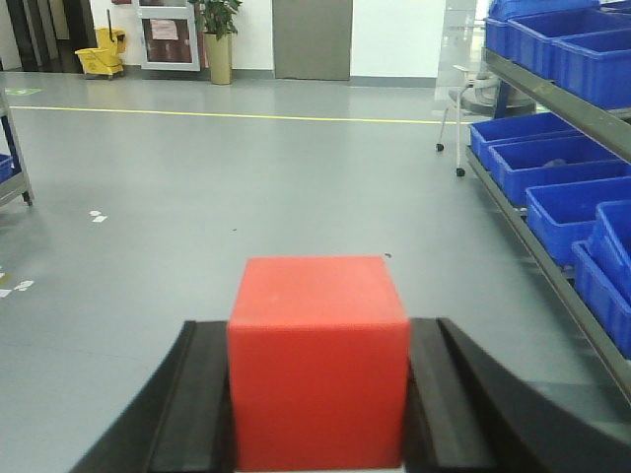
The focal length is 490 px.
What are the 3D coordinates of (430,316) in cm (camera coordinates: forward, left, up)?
(172.1, -42.8, -35.1)

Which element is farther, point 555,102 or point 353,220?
point 353,220

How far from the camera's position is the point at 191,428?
8.2cm

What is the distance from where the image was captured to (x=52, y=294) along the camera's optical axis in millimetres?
1866

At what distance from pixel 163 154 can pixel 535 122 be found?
2262 millimetres

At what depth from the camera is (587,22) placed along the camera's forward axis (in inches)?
80.90

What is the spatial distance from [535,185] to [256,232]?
122.5 cm

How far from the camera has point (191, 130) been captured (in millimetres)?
3754

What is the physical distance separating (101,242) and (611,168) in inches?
85.08

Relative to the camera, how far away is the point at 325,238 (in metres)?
2.223

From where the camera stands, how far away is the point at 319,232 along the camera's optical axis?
7.517ft

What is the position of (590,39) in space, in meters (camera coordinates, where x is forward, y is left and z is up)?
(1.664, -0.956, 0.603)

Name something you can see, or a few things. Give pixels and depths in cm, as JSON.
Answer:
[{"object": "red block", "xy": [318, 365], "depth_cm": 8.9}]

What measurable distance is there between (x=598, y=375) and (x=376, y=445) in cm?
167.4

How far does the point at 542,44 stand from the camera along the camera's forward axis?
5.743 ft

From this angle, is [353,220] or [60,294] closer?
[60,294]

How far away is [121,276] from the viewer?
1.964 metres
